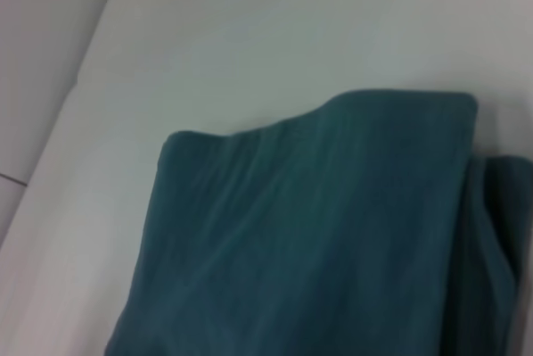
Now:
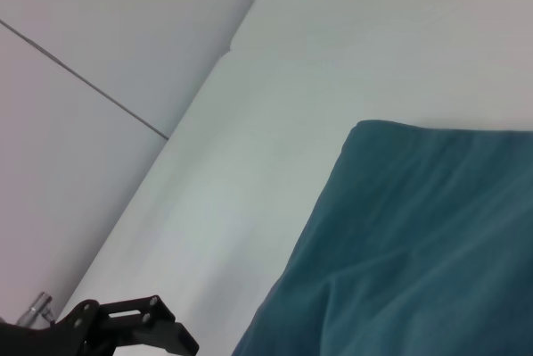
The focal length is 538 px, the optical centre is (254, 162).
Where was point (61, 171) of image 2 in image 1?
out of view
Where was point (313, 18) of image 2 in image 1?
[145, 41]
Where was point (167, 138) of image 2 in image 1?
[25, 185]
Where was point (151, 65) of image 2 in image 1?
out of view
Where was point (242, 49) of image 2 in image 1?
[87, 81]
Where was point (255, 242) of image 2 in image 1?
[112, 275]
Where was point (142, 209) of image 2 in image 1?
[7, 263]
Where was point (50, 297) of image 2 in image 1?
out of view
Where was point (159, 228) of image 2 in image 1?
[25, 281]
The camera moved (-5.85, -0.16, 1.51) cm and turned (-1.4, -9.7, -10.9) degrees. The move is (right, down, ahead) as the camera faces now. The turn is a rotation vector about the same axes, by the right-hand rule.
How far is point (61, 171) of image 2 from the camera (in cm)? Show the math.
In image 1: out of view, so can't triangulate
Depth ≈ 74.9 cm
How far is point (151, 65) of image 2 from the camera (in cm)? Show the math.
In image 1: out of view, so can't triangulate
Depth ≈ 79.6 cm
